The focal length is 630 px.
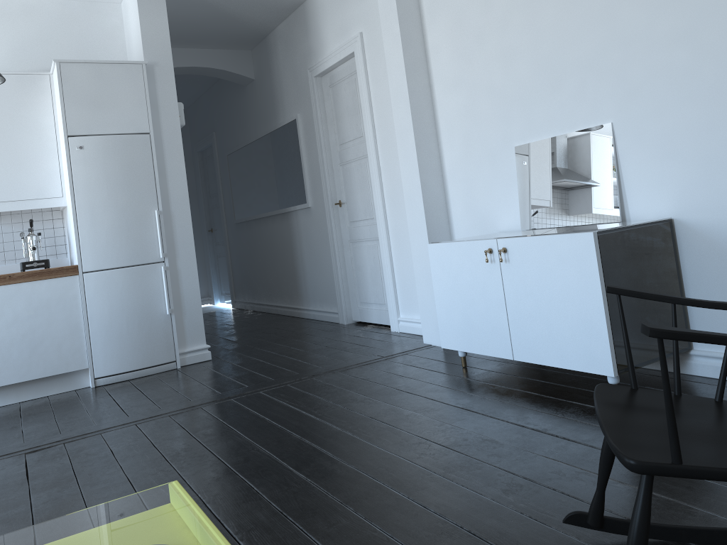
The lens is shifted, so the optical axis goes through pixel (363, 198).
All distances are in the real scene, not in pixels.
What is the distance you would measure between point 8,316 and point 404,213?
287 cm

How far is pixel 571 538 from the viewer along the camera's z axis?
5.37ft

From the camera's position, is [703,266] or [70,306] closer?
[703,266]

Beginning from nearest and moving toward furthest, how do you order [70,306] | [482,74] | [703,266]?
[703,266]
[482,74]
[70,306]

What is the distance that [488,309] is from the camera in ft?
10.7

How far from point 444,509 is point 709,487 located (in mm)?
771

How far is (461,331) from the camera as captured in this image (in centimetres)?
348

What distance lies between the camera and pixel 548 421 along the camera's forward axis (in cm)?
254

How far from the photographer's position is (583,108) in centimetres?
331

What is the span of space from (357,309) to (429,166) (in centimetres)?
196

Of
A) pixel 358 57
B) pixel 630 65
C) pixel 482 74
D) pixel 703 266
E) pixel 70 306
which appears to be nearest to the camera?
pixel 703 266

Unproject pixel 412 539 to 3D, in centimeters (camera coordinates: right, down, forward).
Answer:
(14, 95, 174)

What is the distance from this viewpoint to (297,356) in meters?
4.58

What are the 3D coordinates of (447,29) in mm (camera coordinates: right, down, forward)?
(567, -1137, 4215)

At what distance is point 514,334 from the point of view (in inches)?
122

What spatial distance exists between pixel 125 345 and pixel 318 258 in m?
2.19

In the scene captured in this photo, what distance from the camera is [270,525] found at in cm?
193

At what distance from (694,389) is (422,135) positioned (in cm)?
232

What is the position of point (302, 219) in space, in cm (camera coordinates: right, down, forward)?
(-63, 22, 650)

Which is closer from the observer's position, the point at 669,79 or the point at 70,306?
the point at 669,79

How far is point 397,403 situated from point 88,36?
413 centimetres

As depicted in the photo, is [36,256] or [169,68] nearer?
[36,256]

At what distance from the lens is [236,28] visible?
21.3ft
